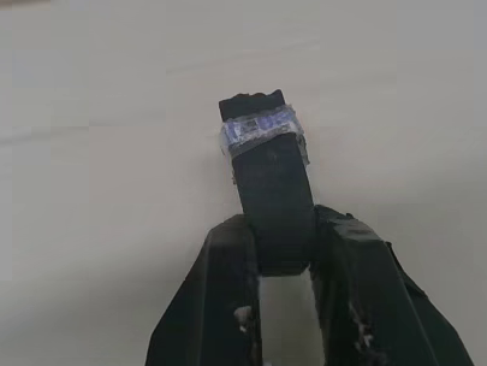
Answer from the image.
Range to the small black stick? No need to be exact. 95 mm.
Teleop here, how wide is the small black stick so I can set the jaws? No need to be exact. 14 mm.
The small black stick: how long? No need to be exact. 41 mm.
